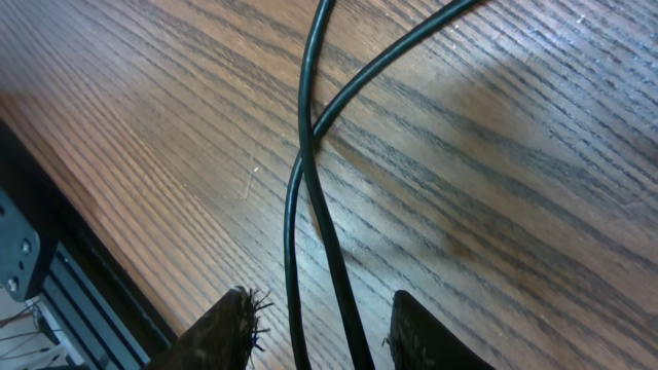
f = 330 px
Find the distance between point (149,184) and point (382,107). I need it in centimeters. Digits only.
13.9
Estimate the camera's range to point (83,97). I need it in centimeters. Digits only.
20.1
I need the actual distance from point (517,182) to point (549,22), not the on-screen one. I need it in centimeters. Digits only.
4.9
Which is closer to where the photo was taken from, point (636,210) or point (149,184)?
point (636,210)
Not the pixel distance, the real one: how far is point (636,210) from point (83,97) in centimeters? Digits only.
26.7
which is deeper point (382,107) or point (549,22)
point (382,107)
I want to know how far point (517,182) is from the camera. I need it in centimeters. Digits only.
10.9
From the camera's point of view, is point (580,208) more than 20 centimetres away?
Nope
